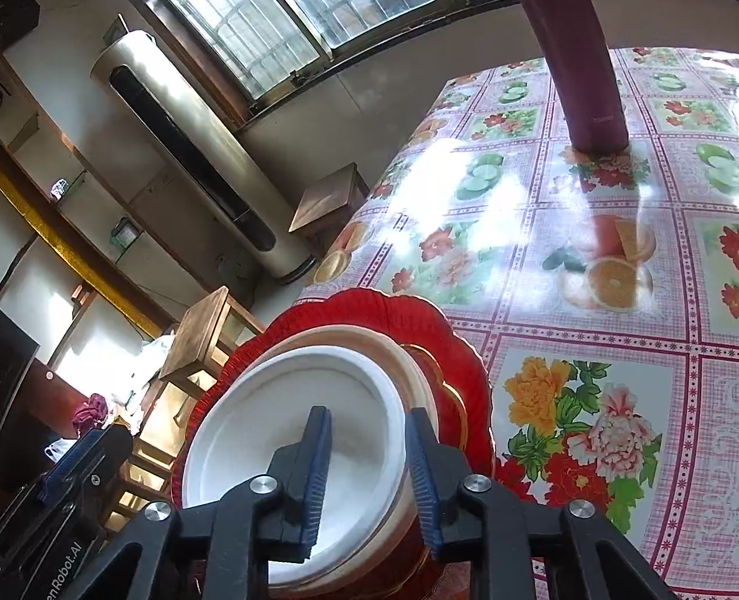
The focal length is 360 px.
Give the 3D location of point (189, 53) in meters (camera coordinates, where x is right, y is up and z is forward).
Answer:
(-0.974, 1.391, 1.425)

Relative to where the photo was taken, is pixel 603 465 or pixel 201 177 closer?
pixel 603 465

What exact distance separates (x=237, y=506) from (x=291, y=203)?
2.19 metres

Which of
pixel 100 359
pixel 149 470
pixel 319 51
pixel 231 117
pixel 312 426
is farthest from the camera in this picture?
pixel 231 117

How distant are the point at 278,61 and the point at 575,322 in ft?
6.47

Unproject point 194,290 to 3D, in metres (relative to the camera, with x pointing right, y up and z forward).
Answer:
(-0.982, 0.068, 1.834)

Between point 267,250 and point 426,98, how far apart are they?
1161 mm

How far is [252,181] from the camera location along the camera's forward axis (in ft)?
5.69

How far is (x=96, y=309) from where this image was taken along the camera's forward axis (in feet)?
4.83

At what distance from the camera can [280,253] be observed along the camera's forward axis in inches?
76.57

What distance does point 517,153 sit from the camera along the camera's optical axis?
32.7 centimetres

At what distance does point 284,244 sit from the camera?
1.93 metres

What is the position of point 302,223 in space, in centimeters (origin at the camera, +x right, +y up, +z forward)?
(-24.7, 28.2, 127.5)

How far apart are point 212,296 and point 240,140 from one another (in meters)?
1.10

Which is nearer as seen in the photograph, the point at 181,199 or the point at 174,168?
the point at 174,168

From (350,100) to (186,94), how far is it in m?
0.84

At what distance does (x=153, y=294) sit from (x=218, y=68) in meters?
1.35

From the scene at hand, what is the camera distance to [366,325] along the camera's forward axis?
210 millimetres

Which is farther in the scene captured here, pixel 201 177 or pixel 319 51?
pixel 201 177

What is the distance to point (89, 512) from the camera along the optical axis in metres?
0.08

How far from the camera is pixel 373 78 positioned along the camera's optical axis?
1285 millimetres

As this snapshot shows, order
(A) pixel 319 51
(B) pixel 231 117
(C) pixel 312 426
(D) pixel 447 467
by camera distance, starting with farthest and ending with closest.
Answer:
(B) pixel 231 117, (A) pixel 319 51, (C) pixel 312 426, (D) pixel 447 467

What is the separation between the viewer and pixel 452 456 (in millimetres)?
89
